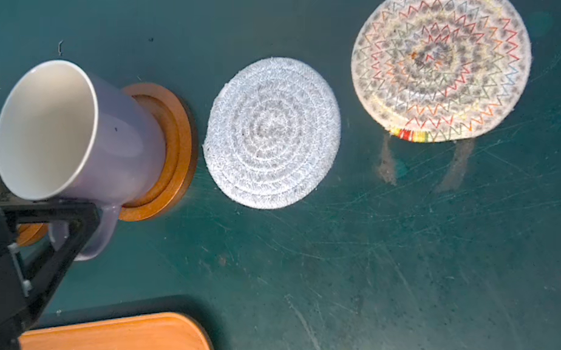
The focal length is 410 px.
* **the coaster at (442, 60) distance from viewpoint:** 0.27 m.
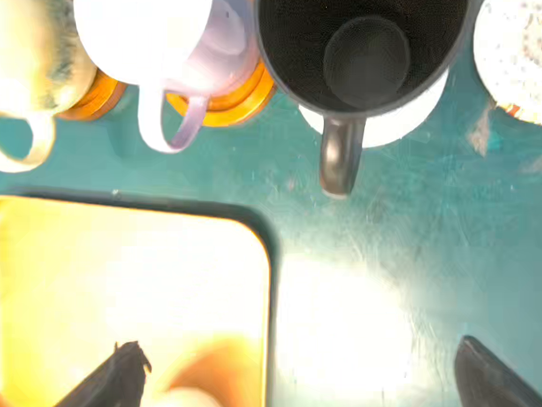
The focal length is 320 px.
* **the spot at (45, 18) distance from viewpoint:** 0.21 m.
